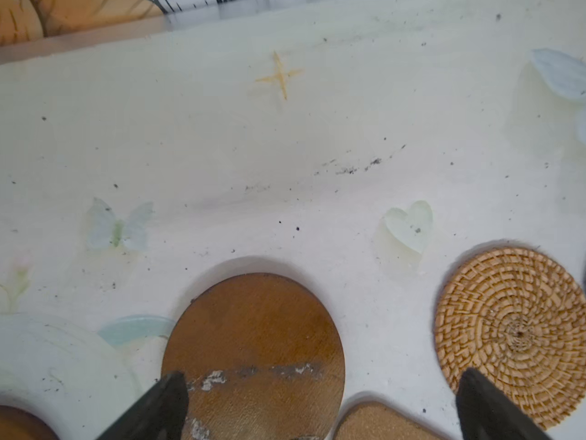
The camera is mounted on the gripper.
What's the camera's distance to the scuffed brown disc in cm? 18.5 cm
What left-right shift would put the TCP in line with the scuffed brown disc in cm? Left: 3.8 cm
